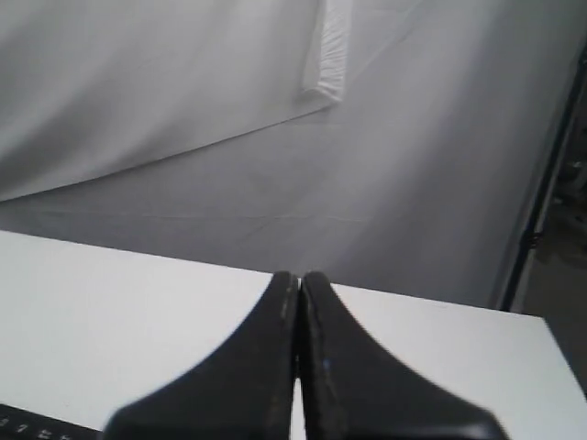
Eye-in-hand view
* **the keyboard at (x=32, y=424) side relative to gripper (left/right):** Left.
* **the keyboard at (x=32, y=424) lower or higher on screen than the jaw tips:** Lower.
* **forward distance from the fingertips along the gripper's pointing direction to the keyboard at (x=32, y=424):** 22.0 cm.
